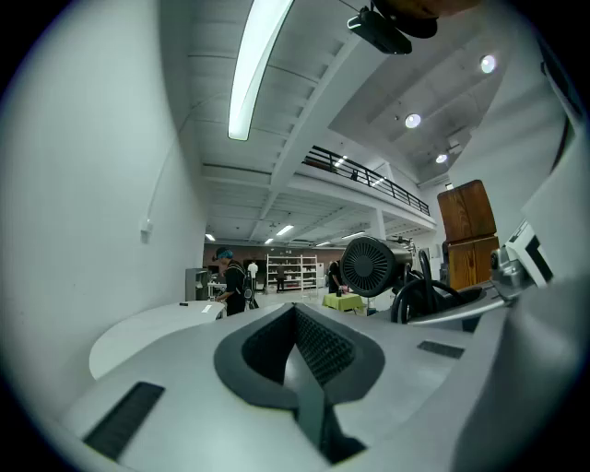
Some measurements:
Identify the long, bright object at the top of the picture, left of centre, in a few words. a ceiling light
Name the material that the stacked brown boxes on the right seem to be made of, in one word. Wood
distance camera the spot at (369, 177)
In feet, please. Around 11.4 feet.
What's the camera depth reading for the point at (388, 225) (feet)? Around 14.7 feet.
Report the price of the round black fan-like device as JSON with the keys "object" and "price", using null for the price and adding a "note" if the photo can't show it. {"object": "round black fan-like device", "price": null, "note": "can't tell from the photo"}
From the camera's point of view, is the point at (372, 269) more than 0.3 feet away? Yes.
